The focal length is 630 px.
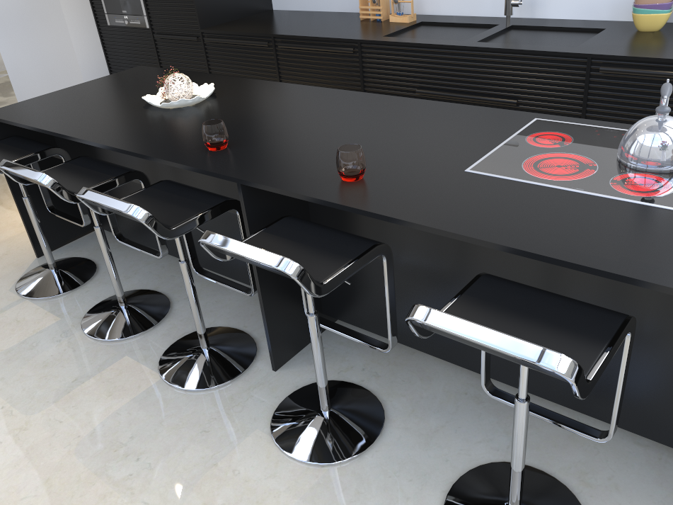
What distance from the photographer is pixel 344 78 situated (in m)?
4.20

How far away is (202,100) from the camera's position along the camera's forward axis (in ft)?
9.92

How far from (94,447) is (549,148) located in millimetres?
1936

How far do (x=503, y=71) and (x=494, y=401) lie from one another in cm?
197

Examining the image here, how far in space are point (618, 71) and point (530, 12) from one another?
1169 mm

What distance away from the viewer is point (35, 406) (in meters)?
2.53

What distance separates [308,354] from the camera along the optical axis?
104 inches

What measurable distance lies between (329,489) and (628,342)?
3.44 feet

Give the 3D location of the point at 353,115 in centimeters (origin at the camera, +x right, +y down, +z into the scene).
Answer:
(7, -58, 264)

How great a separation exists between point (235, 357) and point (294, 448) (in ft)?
1.91

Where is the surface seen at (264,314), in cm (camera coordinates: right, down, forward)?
(-28, 24, 243)

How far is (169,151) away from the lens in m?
2.46

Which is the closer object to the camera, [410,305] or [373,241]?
[373,241]

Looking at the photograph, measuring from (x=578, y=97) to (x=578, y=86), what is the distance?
6 cm

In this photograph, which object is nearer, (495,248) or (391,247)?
(495,248)

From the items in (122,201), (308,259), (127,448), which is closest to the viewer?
(308,259)

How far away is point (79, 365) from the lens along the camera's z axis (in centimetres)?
273

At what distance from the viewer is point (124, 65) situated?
18.6 feet

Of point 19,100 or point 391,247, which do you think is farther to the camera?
point 19,100

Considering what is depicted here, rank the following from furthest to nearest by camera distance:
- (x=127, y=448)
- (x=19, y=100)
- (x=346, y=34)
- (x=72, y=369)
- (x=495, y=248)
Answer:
(x=19, y=100), (x=346, y=34), (x=72, y=369), (x=127, y=448), (x=495, y=248)

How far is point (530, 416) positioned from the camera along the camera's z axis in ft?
7.29

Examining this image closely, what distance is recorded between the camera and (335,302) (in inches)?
104

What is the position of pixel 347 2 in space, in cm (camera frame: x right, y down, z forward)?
(8, -193, 487)
